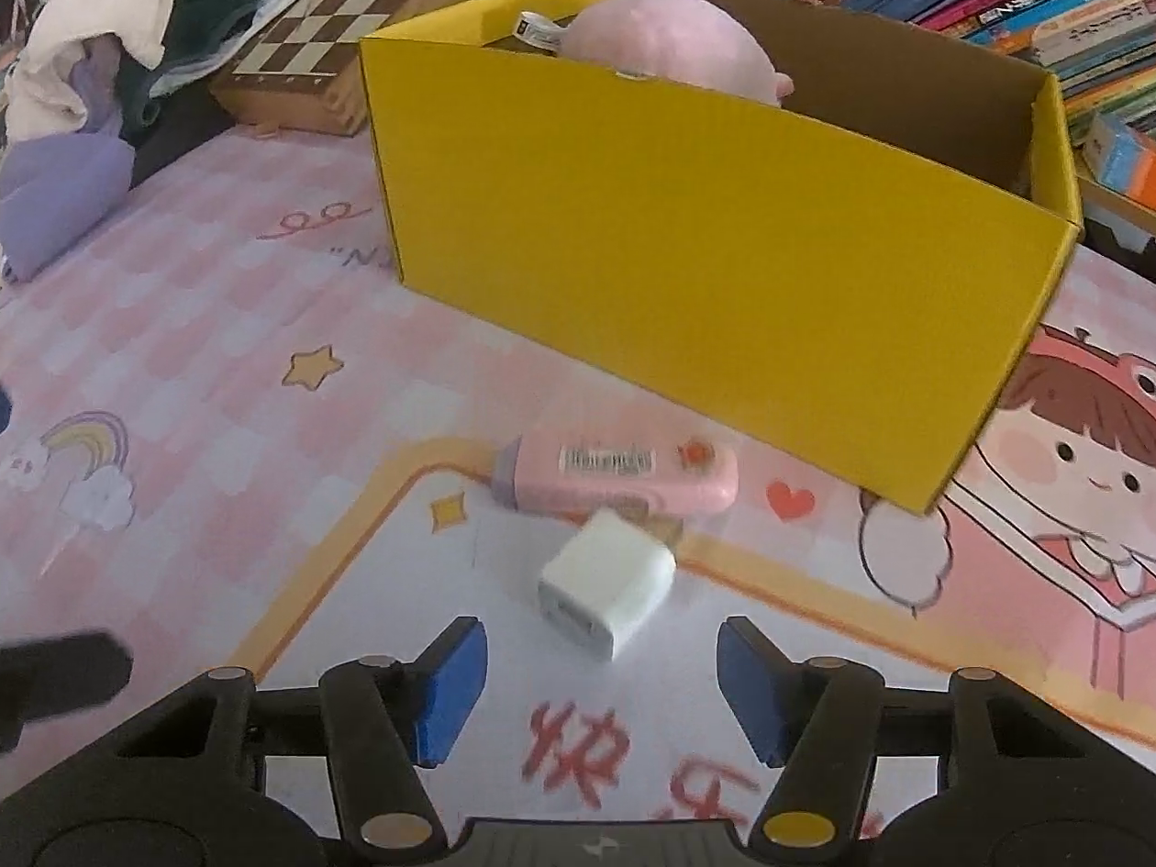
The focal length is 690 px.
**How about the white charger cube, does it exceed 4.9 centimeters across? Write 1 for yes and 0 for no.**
0

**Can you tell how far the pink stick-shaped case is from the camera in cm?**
20.7 centimeters

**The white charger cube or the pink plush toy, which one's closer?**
the white charger cube

